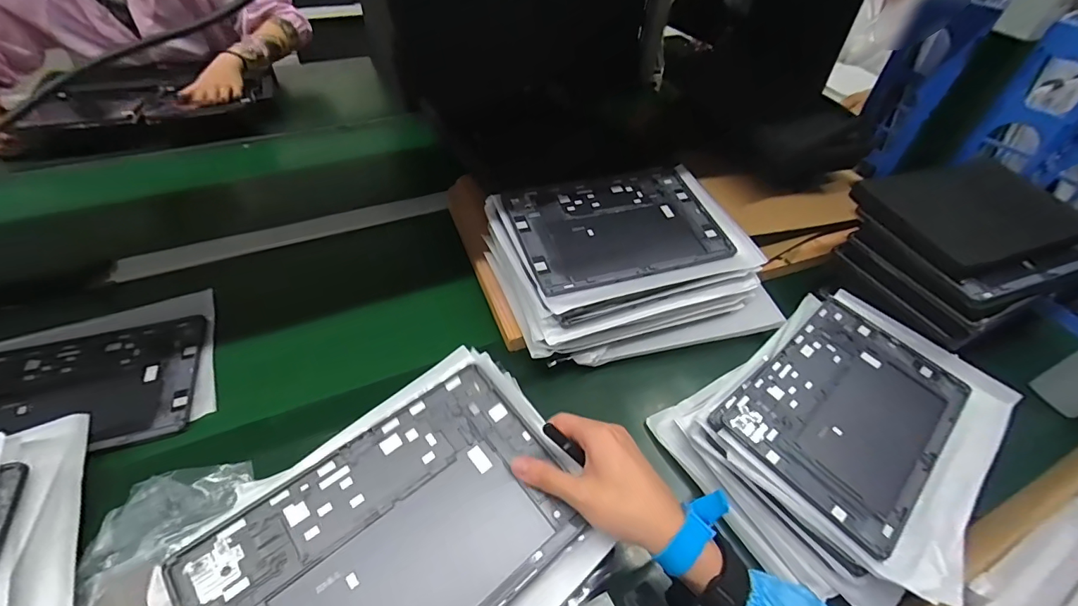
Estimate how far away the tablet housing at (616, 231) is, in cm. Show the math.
Opposite edges: (517, 245), (702, 205)
Physical span ≈ 23.8 cm
Apparent span = √((702 − 517)² + (245 − 205)²) = 189 px
Focal length ≈ 460 px
Depth = focal length × physical span ÷ apparent span = 460 × 23.8 ÷ 189 = 57.9 cm
